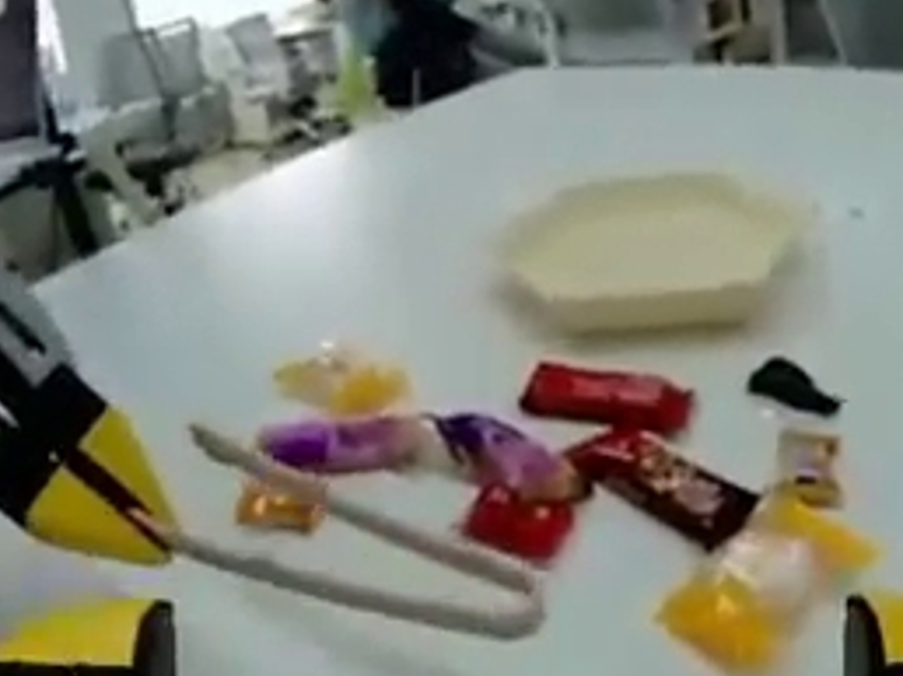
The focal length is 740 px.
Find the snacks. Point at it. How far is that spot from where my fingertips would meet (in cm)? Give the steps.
Where the fingertips would meet: at (571, 564), depth ≈ 12.8 cm
Snacks: at (607, 401), depth ≈ 34.8 cm
Ahead = object depth - fingertip depth = 34.8 - 12.8 = 22.0 cm
Right of the fingertips ≈ 3.5 cm
Down from the fingertips ≈ 1.1 cm
Distance = √(ahead² + right² + down²) = √(22.0² + 3.5² + 1.1²) = 22.3 cm
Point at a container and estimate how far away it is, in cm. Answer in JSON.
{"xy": [652, 250], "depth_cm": 50.9}
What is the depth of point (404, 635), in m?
0.247
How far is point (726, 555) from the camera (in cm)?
24.3
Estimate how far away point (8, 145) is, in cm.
84.3
